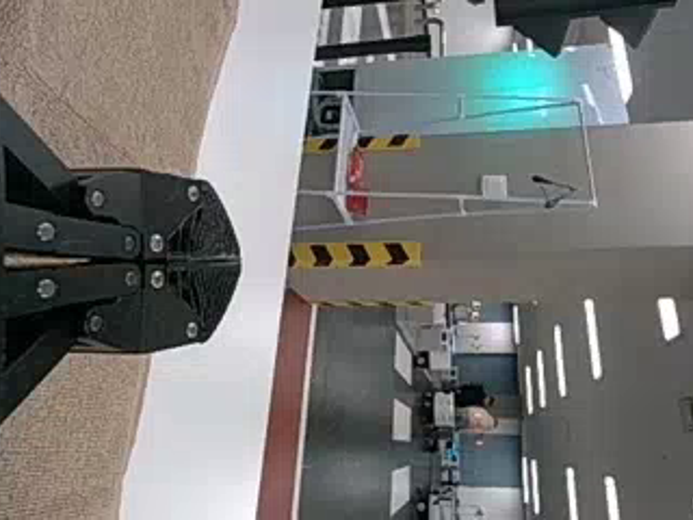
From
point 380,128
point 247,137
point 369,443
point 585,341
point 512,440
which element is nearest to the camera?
point 247,137

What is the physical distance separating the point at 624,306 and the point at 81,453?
549.0 cm

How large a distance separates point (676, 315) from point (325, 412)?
289.1cm

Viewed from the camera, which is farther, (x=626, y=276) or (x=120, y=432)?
(x=626, y=276)

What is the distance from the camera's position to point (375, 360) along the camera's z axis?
17.618ft

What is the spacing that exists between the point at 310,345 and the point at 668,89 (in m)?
3.582

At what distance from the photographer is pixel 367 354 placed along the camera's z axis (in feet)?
16.291

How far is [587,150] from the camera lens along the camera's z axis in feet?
6.751

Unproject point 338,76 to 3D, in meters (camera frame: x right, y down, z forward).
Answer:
(-0.039, -1.076, 2.776)

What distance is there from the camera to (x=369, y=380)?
5010mm

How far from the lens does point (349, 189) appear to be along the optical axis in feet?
7.190

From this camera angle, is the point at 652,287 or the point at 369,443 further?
the point at 369,443

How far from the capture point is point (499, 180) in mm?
2244

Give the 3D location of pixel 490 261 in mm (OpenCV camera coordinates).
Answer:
(691, 6, 2196)

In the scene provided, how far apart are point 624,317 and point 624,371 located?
1.918 ft

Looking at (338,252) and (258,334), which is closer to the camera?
(258,334)

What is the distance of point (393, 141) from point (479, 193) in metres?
0.557

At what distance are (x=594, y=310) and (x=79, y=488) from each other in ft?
21.581

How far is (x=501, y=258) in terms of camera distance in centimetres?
216.9

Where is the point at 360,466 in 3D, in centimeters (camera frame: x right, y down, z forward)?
(14.5, 200.8, 456.6)

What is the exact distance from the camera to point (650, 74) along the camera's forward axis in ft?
13.097

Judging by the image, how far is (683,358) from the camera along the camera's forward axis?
341.9cm

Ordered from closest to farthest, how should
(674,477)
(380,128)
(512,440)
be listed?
(380,128) < (674,477) < (512,440)
